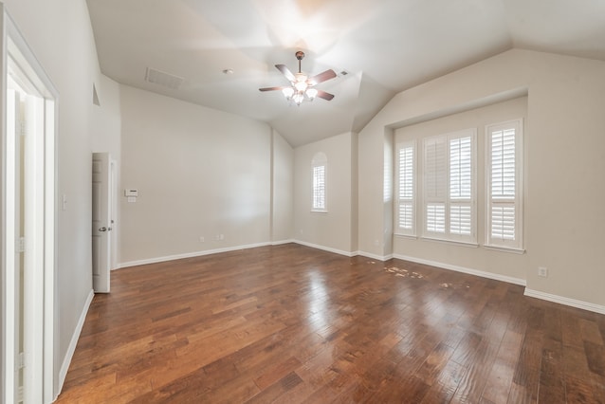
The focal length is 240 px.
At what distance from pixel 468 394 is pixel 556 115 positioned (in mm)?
3595

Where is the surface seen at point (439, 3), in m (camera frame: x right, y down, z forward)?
(1.50, -2.17, 2.58)

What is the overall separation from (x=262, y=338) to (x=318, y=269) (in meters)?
2.29

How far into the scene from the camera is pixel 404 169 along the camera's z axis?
514cm

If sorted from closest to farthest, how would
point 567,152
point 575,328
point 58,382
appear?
point 58,382 < point 575,328 < point 567,152

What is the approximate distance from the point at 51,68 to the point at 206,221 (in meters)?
4.25

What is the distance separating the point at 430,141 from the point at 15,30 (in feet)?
17.4

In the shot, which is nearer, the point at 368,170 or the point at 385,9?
the point at 385,9

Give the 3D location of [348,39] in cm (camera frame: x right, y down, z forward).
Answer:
(62, -219, 318)

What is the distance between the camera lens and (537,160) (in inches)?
128

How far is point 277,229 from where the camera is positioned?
689cm

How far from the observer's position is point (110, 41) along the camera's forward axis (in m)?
3.24

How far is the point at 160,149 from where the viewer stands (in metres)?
4.93

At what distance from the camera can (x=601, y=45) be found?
2627mm

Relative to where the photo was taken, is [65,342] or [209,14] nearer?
[65,342]

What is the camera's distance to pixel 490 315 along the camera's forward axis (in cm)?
277

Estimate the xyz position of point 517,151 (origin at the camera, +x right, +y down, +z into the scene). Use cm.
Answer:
(335, -79, 369)

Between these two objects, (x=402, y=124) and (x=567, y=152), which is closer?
(x=567, y=152)

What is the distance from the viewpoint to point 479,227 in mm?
4127

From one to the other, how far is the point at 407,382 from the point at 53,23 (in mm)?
3584

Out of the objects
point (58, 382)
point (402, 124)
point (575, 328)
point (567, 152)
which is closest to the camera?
point (58, 382)

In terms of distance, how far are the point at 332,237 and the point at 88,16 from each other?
18.2ft

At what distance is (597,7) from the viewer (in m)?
2.22
